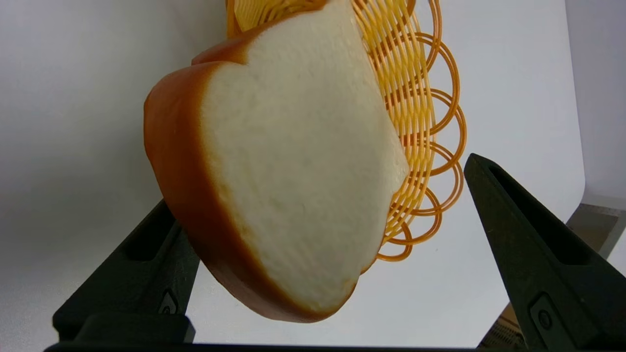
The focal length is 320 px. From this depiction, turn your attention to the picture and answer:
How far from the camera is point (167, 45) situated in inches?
5.92

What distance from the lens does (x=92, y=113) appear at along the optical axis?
5.47 inches

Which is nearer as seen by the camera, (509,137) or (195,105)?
(195,105)

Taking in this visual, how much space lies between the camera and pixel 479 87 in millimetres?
292

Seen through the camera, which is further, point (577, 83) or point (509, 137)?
point (577, 83)

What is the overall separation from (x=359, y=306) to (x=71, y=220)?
0.19 metres

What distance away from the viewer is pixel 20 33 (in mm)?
124

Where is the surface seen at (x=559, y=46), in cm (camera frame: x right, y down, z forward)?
(27.6, -15.0, 35.6)

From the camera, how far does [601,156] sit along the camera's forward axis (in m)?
0.41

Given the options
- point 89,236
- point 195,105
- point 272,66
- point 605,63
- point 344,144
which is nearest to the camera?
point 195,105

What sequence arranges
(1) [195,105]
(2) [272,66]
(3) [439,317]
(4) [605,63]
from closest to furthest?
(1) [195,105]
(2) [272,66]
(3) [439,317]
(4) [605,63]

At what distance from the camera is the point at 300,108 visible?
10.3 centimetres

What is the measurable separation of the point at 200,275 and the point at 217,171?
119mm

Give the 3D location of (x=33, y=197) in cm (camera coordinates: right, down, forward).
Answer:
(-11.8, 0.8, 13.2)

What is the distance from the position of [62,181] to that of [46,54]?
5.3cm

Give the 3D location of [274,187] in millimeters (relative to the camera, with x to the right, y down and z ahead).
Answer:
(-11, 3, 88)

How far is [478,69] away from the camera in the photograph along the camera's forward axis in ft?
0.94

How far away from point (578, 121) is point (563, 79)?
0.07 m

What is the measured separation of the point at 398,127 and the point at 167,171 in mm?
152

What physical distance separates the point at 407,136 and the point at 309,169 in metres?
0.11

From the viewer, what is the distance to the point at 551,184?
39.2 centimetres

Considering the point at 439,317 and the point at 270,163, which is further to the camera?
the point at 439,317

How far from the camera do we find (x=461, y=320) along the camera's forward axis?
0.32m
